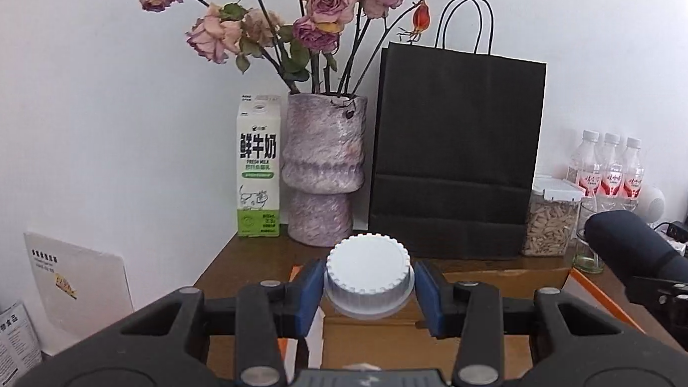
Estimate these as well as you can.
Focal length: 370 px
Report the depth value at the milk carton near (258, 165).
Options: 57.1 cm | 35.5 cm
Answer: 57.1 cm
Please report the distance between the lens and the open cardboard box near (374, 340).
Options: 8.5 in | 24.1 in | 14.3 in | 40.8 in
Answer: 14.3 in
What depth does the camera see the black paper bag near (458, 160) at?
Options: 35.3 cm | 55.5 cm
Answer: 55.5 cm
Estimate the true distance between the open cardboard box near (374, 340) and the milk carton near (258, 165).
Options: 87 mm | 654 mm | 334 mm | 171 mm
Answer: 334 mm
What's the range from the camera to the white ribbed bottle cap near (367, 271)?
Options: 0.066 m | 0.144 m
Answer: 0.144 m
